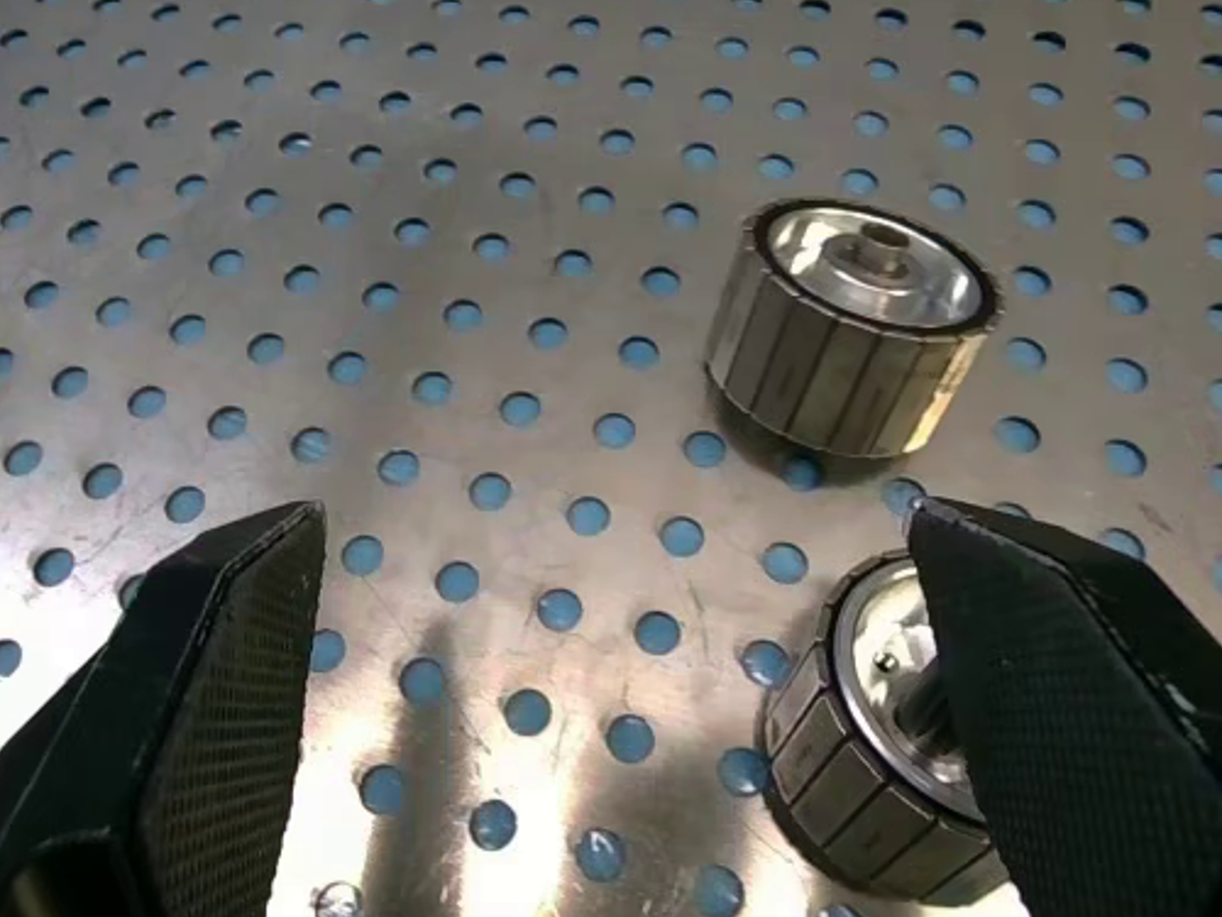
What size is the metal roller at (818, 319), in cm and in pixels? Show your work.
Physical size ~ 3.7 cm
Edge pixels: (726, 289), (967, 369)
Size in the image = sqrt((967 - 726)**2 + (369 - 289)**2) = 254 px
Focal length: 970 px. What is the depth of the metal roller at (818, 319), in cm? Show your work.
Depth = focal length * physical size / size in the image = 970 * 3.7 / 254 = 14.1 cm
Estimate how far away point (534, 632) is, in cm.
14.8
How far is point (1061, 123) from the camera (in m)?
0.19
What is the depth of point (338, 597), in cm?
15.2
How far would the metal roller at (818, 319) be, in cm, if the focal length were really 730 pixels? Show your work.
Depth = focal length * physical size / size in the image = 730 * 3.7 / 254 = 10.6 cm
